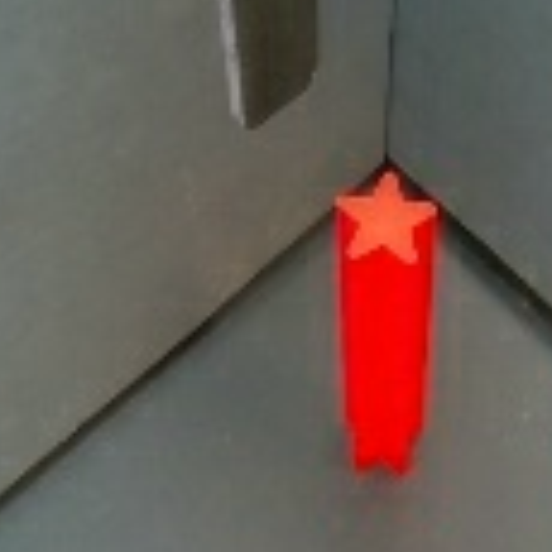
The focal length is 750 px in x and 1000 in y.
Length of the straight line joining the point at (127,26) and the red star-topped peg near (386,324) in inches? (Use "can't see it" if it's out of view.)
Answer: 6.6
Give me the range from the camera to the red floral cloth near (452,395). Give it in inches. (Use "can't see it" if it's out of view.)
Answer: can't see it
